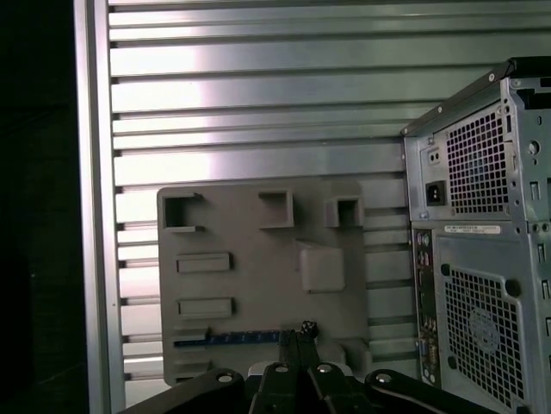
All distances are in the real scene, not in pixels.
The distance separating point (453, 98) and point (301, 202) is roughly 6.7 inches.
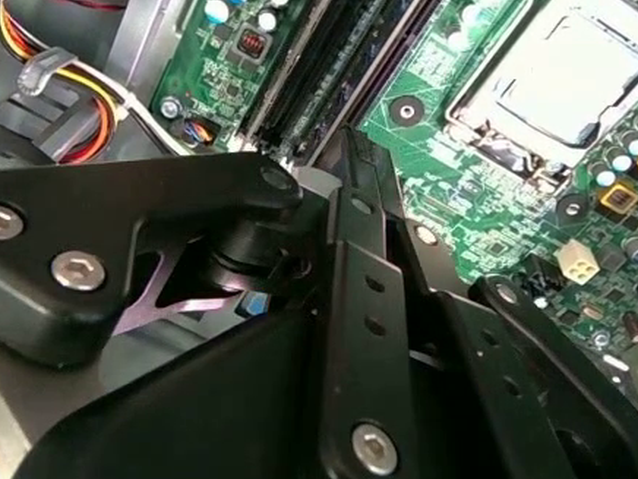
The distance separating point (171, 104) and point (477, 32) is roughly 4.3 inches.
